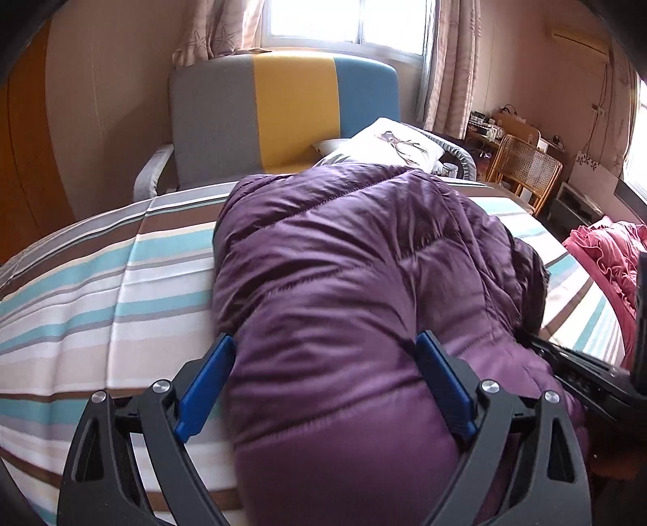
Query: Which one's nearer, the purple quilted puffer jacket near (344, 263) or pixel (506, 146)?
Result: The purple quilted puffer jacket near (344, 263).
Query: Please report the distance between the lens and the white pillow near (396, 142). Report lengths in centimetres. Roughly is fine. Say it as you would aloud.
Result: Seventy-seven centimetres.
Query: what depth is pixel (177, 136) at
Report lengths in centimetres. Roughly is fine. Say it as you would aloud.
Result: Seventy-eight centimetres.
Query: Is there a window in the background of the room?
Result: Yes, there is a window in the background.
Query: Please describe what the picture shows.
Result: The picture shows a purple quilted garment on a striped bed, with black and blue gripper jaws in the foreground and a headboard, a window, curtains and a chair in the background.
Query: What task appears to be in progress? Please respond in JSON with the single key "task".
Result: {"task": "handling or folding a purple puffer jacket on a bed"}
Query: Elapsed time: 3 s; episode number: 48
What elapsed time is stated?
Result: The stated elapsed time is 3 s.
